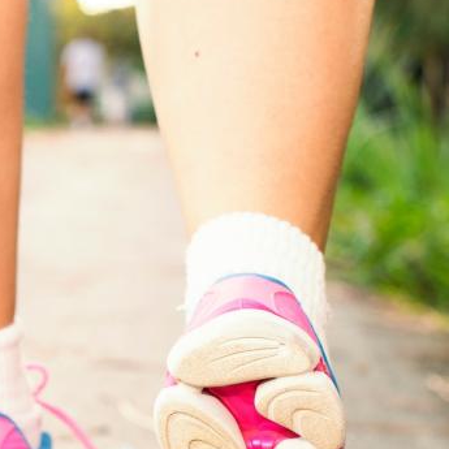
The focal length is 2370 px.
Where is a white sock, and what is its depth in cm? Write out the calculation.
Pixel: (257, 258)
Edge pixels: (189, 244), (323, 275)
Apparent size = sqrt((323 - 189)^2 + (275 - 244)^2) = 138 px
Actual size: about 6.8 cm
Depth = focal length * actual size / apparent size = 2370 * 6.8 / 138 = 116.8 cm
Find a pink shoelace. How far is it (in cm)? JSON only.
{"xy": [67, 418], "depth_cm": 144.1}
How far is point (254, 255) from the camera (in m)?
1.160
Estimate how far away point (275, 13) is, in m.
1.204
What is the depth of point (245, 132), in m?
1.191
